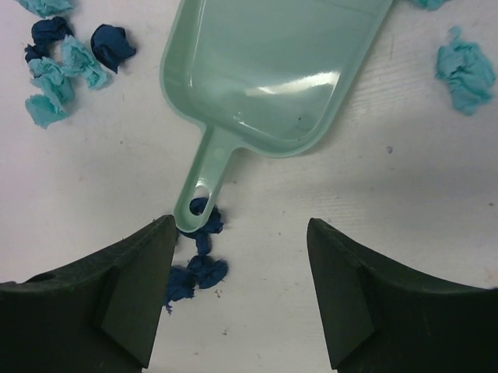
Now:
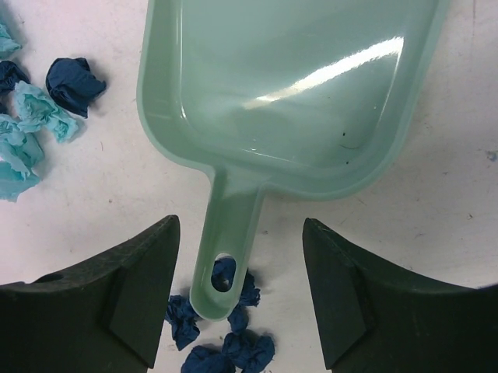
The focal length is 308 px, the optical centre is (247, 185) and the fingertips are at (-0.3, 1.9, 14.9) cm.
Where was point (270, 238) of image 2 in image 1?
[237, 187]
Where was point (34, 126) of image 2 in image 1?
[73, 72]
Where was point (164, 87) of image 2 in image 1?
[180, 62]
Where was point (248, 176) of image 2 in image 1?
[229, 136]
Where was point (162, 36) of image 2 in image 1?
[186, 24]
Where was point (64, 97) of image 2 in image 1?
[103, 54]
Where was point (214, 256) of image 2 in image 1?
[193, 191]
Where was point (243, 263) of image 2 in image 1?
[213, 198]
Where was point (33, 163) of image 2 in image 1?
[64, 102]
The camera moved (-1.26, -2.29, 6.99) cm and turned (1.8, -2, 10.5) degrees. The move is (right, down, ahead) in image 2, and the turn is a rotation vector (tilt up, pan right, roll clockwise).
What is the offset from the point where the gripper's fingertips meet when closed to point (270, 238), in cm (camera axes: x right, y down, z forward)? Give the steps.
Same point in image 1: (237, 187)
Lens distortion: small
Without the rotation = (237, 187) rotated by (-1.8, 2, -10.5) degrees = (249, 197)
Parallax in y = 197 - 238 = -41 px
Pixels from centre = 197 - 185 = 12 px
Depth = (focal length * move down - pixels from centre * move ahead) / parallax = (308 * (-2.29) - 12 * 6.99) / (-41) = (-705.32 - 83.88) / (-41) = -789.2 / (-41) = 19.2 cm
Right of the camera = (x - centre x) * depth / focal length = (270 - 247) * 19.2 / 308 = 1.4 cm
Down from the camera = (y - centre y) * depth / focal length = (238 - 185) * 19.2 / 308 = 3.3 cm
Offset = (right, down, depth) - fingertips = (1.4, 3.3, 19.2) - (-0.3, 1.9, 14.9) = (1.7, 1.4, 4.3) cm
Would the fingertips close on that exact spot? no
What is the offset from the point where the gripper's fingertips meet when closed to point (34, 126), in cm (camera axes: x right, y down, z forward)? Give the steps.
Same point in image 1: (73, 72)
Lens distortion: small
Without the rotation = (73, 72) rotated by (-1.8, 2, -10.5) degrees = (72, 116)
Parallax in x = 72 - 34 = 38 px
Pixels from centre = 72 - 247 = -175 px
Depth = (focal length * move right - pixels from centre * move ahead) / parallax = (308 * (-1.26) - (-175) * 6.99) / 38 = (-388.08 - (-1223.25)) / 38 = 835.17 / 38 = 22.0 cm
Right of the camera: about -15.5 cm
Down from the camera: about -4.3 cm
Offset = (right, down, depth) - fingertips = (-15.5, -4.3, 22.0) - (-0.3, 1.9, 14.9) = (-15.2, -6.2, 7.1) cm
Would the fingertips close on that exact spot? no
